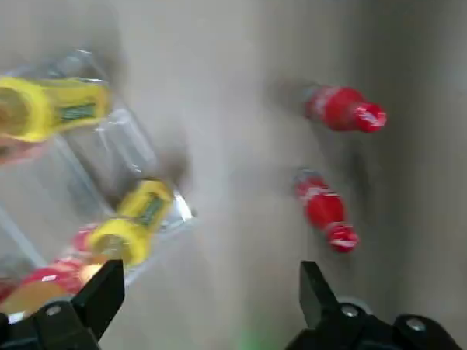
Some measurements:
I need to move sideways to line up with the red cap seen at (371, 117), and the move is 5.6 inches right.
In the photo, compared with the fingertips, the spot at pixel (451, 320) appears lower.
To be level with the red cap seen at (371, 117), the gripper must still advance 5.9 inches.
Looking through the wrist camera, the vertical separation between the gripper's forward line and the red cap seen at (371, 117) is 3.2 inches up.
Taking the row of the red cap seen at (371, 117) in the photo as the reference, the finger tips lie below it.
